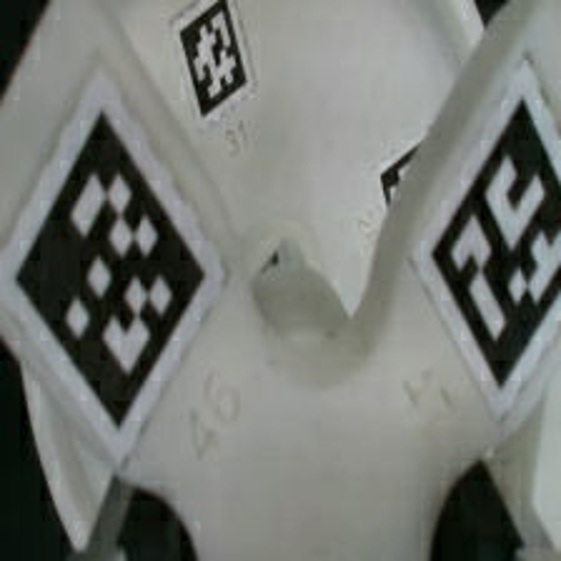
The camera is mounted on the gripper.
Query: Estimate how far from the lens pixel [91, 144] is.
Result: Somewhere near 4.2 cm.
Query: From this vantage point, how far off is pixel [66, 128]?
Result: Roughly 4.2 cm.
Query: Distance from camera to pixel [13, 492] minus distance to pixel [504, 206]: what is it?
Result: 12.8 cm.
Query: What's the camera's distance to pixel [116, 88]?
Result: 4.2 cm from the camera.
Query: Along the viewing direction, how far away is pixel [51, 246]?
Result: 4.4 cm from the camera.
Query: Say the depth of pixel [63, 91].
Result: It's about 4.1 cm away.
Query: Quick check: how far is pixel [13, 492] from pixel [116, 88]?
Result: Just about 18.0 cm.
